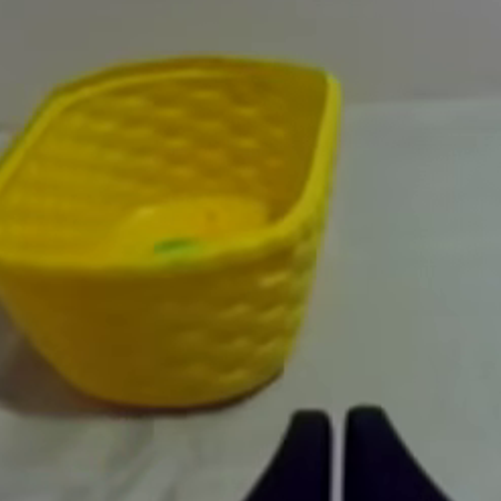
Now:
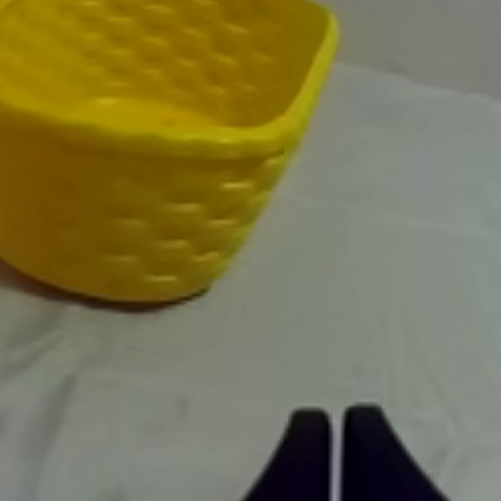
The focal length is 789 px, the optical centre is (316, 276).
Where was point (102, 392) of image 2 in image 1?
[203, 494]
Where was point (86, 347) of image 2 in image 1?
[180, 456]
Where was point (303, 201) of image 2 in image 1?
[354, 257]
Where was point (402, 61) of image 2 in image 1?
[419, 85]
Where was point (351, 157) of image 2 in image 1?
[391, 198]
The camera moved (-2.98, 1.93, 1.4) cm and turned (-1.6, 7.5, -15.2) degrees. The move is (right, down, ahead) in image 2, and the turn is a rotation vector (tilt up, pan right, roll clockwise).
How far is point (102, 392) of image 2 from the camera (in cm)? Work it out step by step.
Match in image 1: (203, 494)
Lens distortion: too large to triangulate
Depth by eye ≈ 35.1 cm
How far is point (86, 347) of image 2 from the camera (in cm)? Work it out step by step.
Match in image 1: (180, 456)
Lens distortion: too large to triangulate
Depth by eye ≈ 36.8 cm
